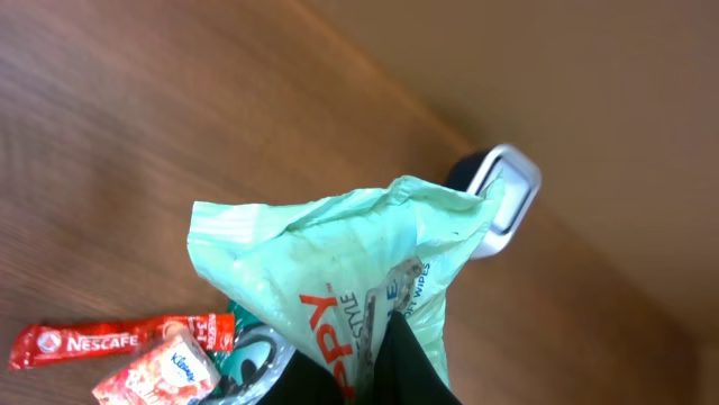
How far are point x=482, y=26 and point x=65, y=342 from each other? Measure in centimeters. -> about 45.0 centimeters
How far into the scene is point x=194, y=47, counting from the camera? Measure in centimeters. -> about 35.2 centimeters
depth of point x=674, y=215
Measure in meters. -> about 0.479 meters
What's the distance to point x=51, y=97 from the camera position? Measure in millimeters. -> about 295 millimeters
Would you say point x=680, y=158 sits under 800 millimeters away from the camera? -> yes
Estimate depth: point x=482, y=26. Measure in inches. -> about 14.1 inches
